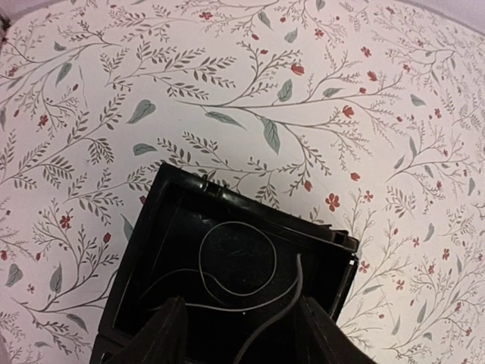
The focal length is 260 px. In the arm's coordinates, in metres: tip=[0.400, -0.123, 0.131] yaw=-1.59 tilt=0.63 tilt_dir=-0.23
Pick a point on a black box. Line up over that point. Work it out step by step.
Black box: pixel (258, 206)
Where the gripper would land: (218, 262)
Offset right in the image ≈ 0.018 m
Offset up in the image ≈ 0.044 m
Image right, in the arm's axes = (cos(yaw), sin(yaw)) = (cos(-1.59), sin(-1.59)) = (-0.019, -1.000)
Image up, in the arm's axes = (-sin(yaw), cos(yaw)) = (1.000, -0.019)
Move = offset right × image right + offset up × image up = 0.018 × (-0.019, -1.000) + 0.044 × (1.000, -0.019) = (0.044, -0.019) m
New position = tip + move = (0.400, -0.123) + (0.044, -0.019) = (0.444, -0.142) m
Distance to move = √(0.044² + (-0.019)²) = 0.048 m
Lined up before the move (within 0.02 m)? 0.048 ≥ 0.02, so no
